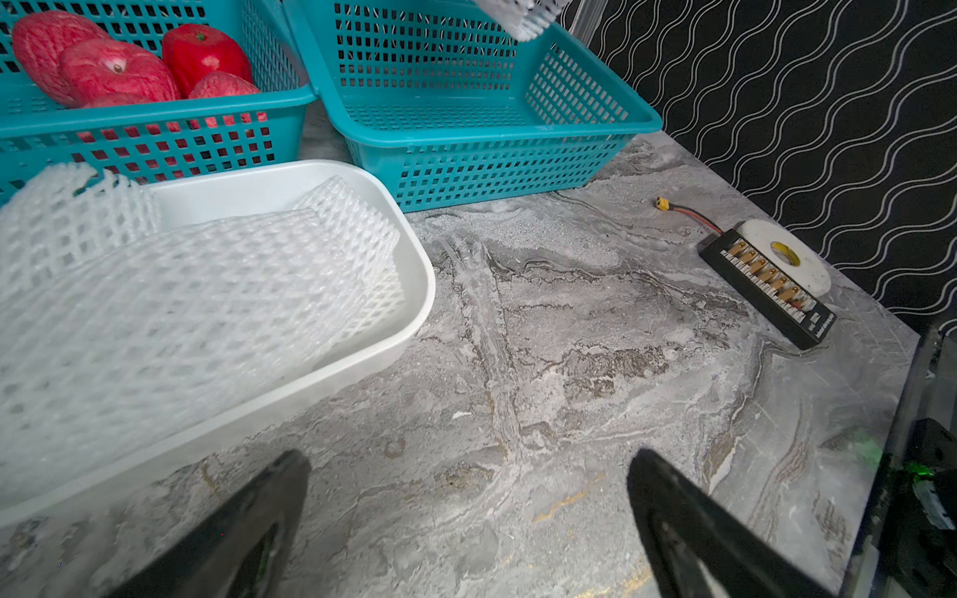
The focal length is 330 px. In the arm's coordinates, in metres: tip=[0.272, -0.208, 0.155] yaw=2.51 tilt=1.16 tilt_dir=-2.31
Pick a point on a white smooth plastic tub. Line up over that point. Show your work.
White smooth plastic tub: pixel (414, 311)
Going straight down, the gripper lands at: (415, 525)
Error right in the image: about -0.017 m
Error up in the image: about 0.106 m
Image right, in the arm's axes = (cos(yaw), sin(yaw)) = (cos(2.51), sin(2.51)) = (-0.807, 0.590)
Image up, in the arm's axes = (-sin(yaw), cos(yaw)) = (-0.590, -0.807)
Move = error right * image right + error up * image up = -0.017 * (-0.807, 0.590) + 0.106 * (-0.590, -0.807) = (-0.049, -0.096) m
Goal = tip + move = (0.272, -0.208) + (-0.049, -0.096) = (0.223, -0.304) m
Length of the move = sqrt((-0.049)^2 + (-0.096)^2) = 0.108 m
Lined up already (within 0.02 m)? 0.108 >= 0.02, so no
